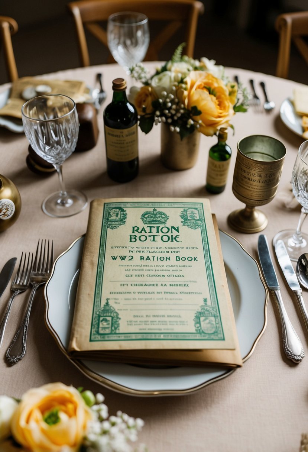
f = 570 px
1. So how far away from us is the vintage paper document seen at column 153, row 285 in this picture? Reply in plain English.
678 mm.
2. How long would a straight line from the floral arrangement seen at column 186, row 96 to the scalloped edge plate seen at column 170, row 377 be? Reply in plain English.
Roughly 403 mm.
3. i need the depth for the scalloped edge plate seen at column 170, row 377
Reply in plain English.
Approximately 619 mm.
4. How far are the silver knife seen at column 274, row 286 and the silver fork seen at column 35, row 282 from each other? Reply in plain English.
It's about 306 mm.
5. Estimate the camera's range to the silver fork seen at column 35, row 282. Reply in plain English.
The silver fork seen at column 35, row 282 sits about 727 mm away.
